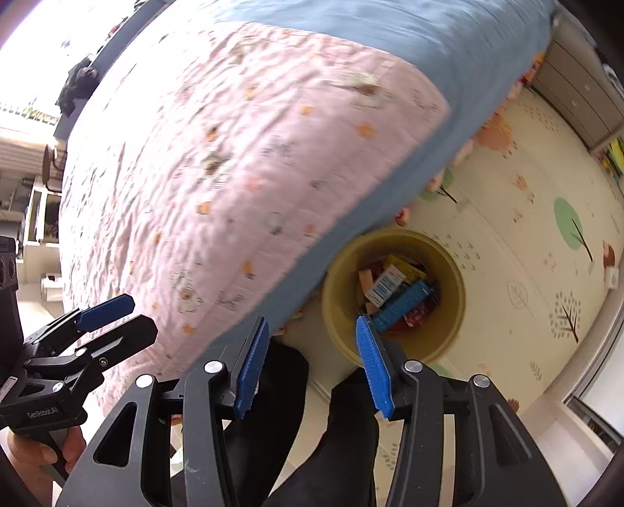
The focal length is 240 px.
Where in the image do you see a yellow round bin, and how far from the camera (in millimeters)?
[394,293], 611 millimeters

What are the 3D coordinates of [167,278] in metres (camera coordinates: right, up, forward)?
(-0.195, -0.022, 0.284)

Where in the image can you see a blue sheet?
(410, 46)

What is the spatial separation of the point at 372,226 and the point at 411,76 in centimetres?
29.1

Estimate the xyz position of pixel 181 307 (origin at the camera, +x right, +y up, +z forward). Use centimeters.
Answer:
(-17.0, -6.0, 27.9)

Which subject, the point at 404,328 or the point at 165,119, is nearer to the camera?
the point at 165,119

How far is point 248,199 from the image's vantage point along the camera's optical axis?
23.4cm

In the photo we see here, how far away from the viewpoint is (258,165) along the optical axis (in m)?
0.231

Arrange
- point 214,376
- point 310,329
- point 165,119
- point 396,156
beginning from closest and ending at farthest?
point 214,376, point 396,156, point 165,119, point 310,329

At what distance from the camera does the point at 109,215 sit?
36.1 centimetres

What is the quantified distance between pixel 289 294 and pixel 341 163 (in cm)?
24.2

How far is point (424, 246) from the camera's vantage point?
0.461 m

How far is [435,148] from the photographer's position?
0.318 metres

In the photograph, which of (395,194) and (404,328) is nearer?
(395,194)

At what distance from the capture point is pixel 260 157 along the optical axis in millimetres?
231

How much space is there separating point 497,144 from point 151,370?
1108 mm

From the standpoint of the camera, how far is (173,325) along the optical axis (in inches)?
11.15

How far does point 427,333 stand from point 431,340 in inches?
2.26

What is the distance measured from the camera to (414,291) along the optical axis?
0.562 m

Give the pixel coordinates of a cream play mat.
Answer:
[526,242]
